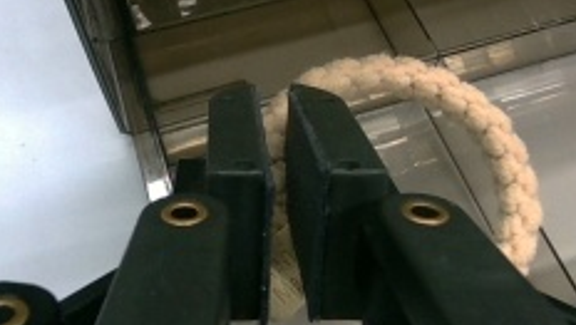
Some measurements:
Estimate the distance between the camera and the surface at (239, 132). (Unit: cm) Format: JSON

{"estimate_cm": 9.2}

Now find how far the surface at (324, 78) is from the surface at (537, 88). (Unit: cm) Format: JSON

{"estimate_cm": 8.0}

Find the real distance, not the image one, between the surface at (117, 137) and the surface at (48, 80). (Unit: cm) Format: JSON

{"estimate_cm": 3.1}

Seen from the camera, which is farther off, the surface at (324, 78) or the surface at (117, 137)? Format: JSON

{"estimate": "surface at (117, 137)"}

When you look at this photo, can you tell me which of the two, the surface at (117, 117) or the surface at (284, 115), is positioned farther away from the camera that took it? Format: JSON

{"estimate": "surface at (117, 117)"}

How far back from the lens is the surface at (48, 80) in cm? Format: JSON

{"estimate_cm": 15.4}

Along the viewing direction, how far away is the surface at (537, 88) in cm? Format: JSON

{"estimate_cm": 16.2}

